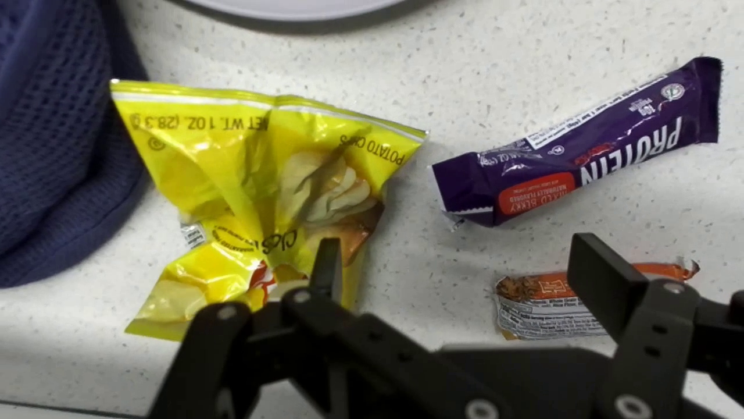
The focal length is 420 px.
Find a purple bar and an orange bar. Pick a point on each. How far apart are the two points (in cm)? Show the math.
Purple bar: pixel (580, 157), depth ≈ 20.4 cm
Orange bar: pixel (540, 308), depth ≈ 25.1 cm
Gap across the image ≈ 8.4 cm
Depth gap = 25.1 − 20.4 = 4.7 cm
Total distance = √(gap across the image² + depth gap²) = √(8.4² + 4.7²) = 9.6 cm
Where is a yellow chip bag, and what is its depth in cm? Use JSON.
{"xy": [244, 168], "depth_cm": 17.8}
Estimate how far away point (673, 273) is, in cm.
26.1
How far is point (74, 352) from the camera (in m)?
0.283
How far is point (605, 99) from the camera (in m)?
0.221
